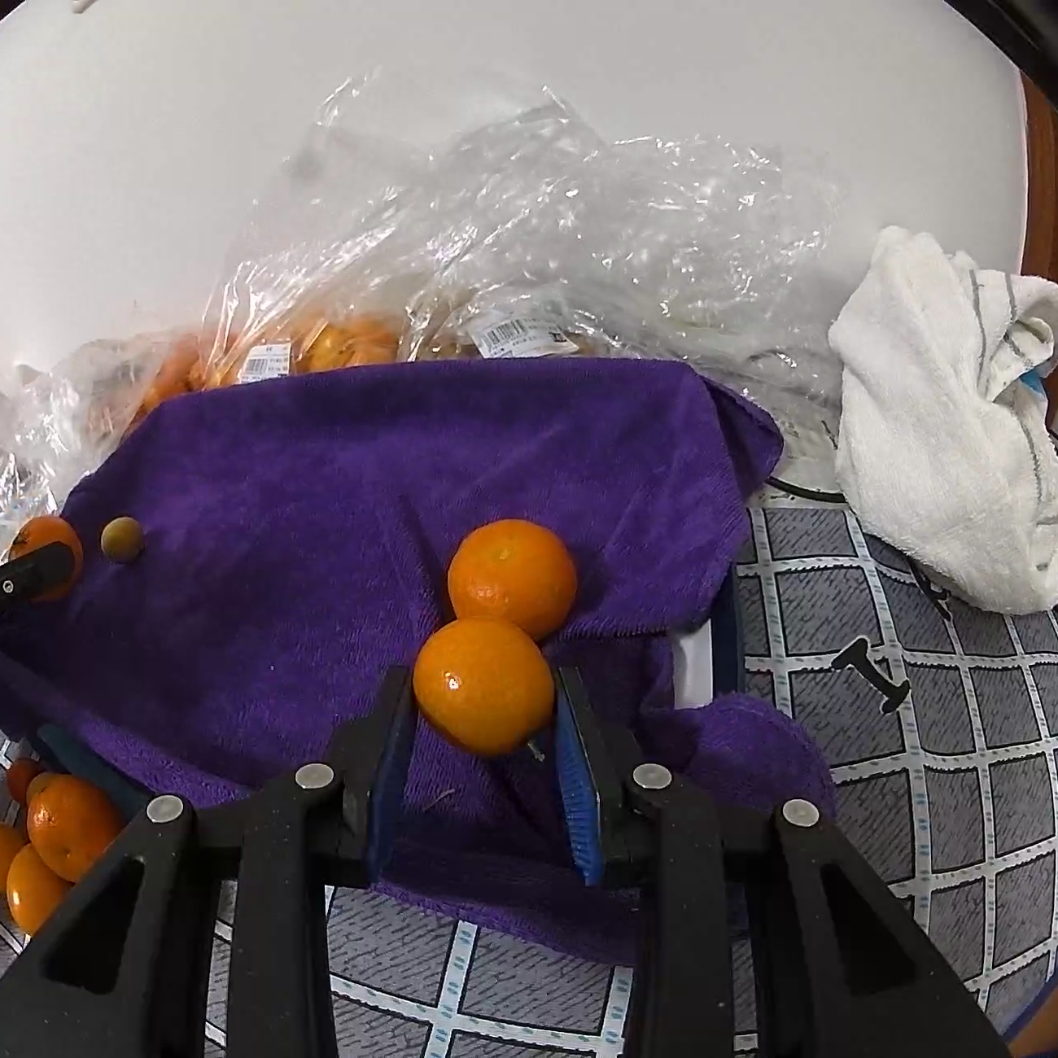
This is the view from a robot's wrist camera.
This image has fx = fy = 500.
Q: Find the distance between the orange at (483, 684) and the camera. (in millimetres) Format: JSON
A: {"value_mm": 105}
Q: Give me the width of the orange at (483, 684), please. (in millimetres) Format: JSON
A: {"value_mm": 30}
